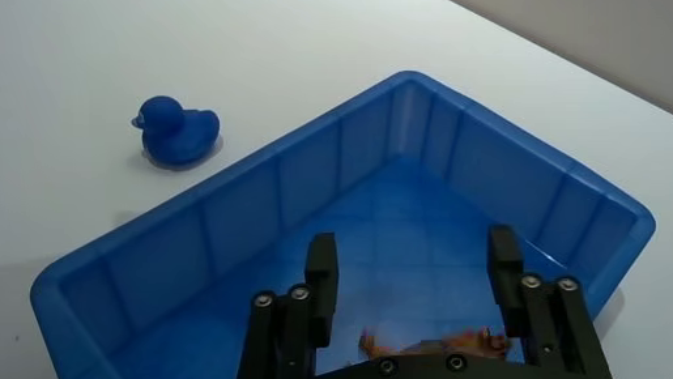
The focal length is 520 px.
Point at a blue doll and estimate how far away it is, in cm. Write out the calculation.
Position in the image: (178, 132)
Edge pixels: (132, 121), (215, 148)
Span in the image = sqrt((215 - 132)**2 + (148 - 121)**2) = 87 px
Actual span ~ 5.6 cm
Distance from the camera = focal length * actual span / span in the image = 520 * 5.6 / 87 = 33.5 cm
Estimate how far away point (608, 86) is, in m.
0.48
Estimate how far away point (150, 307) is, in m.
0.25
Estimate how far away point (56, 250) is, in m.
0.29
